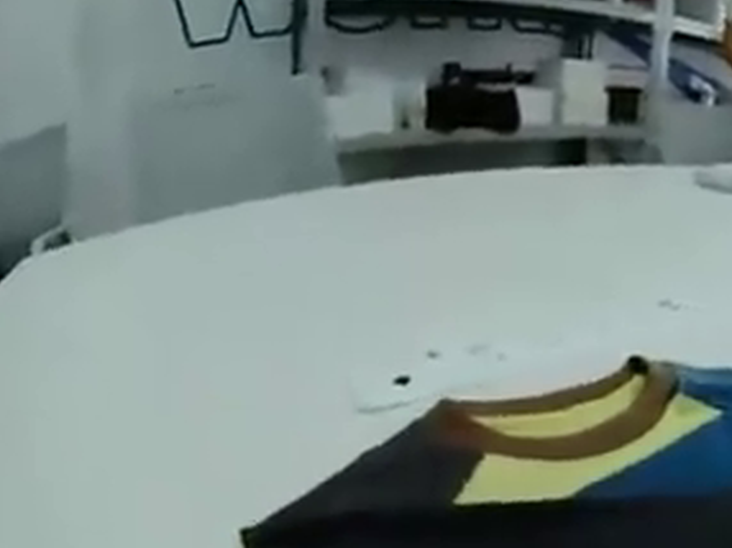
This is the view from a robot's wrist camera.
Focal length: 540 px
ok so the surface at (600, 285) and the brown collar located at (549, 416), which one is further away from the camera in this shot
The surface at (600, 285) is the more distant one.
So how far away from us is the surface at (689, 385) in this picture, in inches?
I'd say 10.3 in.
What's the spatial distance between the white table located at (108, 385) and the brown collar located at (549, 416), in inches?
11.9 in
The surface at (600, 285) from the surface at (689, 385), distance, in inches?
Roughly 6.8 in in a straight line.
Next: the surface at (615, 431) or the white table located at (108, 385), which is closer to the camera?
It's the surface at (615, 431).
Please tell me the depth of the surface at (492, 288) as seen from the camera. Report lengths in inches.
17.3 in from the camera.
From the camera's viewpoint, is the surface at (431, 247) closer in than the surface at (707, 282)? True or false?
false
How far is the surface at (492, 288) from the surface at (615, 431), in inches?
It comes to 8.2 in.
